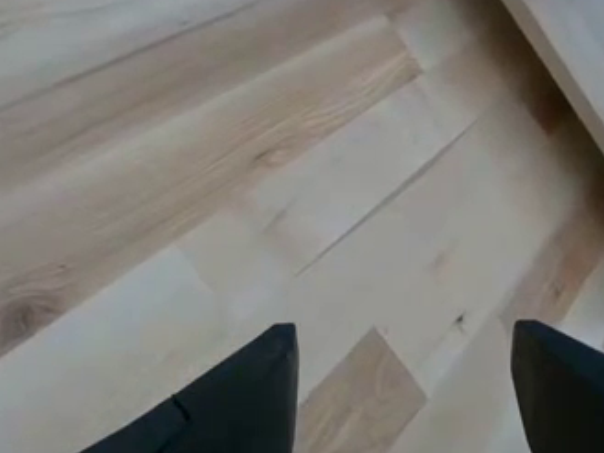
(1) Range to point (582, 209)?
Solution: 41.3 cm
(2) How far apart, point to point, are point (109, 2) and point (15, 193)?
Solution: 9.9 cm
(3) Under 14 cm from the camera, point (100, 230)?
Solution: no
